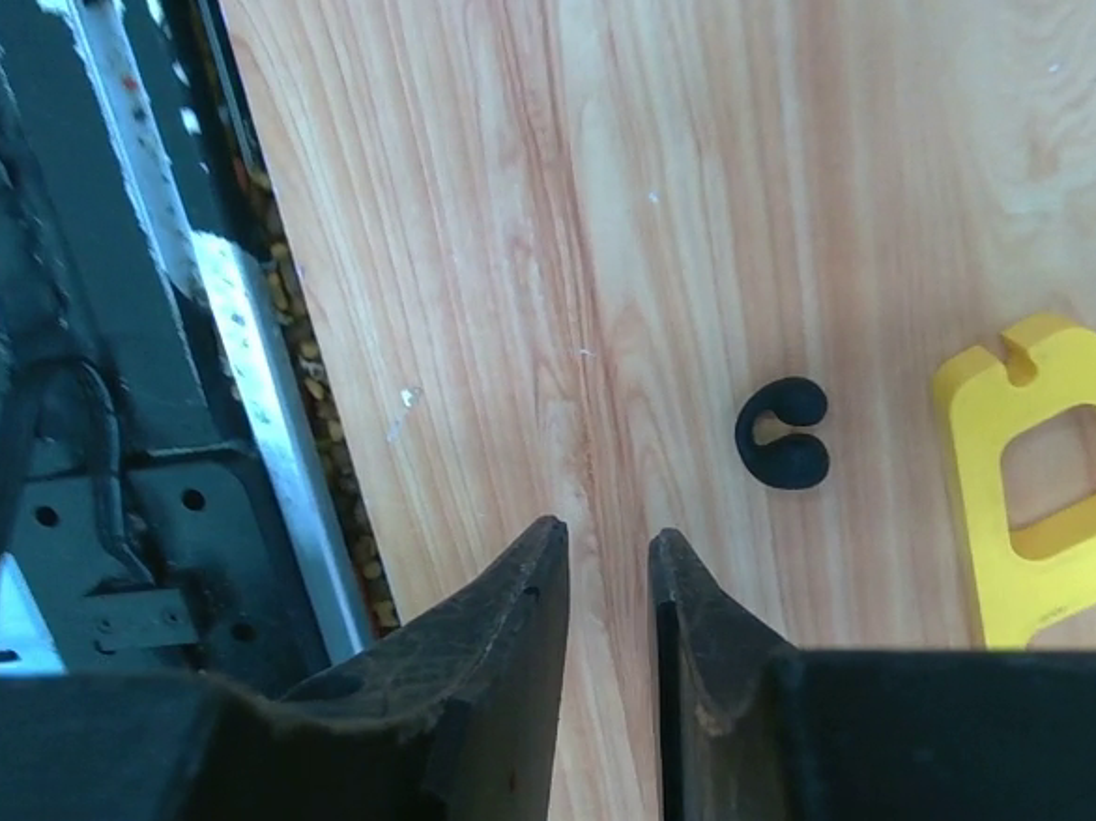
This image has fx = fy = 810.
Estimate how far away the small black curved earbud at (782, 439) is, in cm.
19.5
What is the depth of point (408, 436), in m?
0.20
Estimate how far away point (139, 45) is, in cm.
17.2
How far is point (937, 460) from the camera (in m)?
0.20
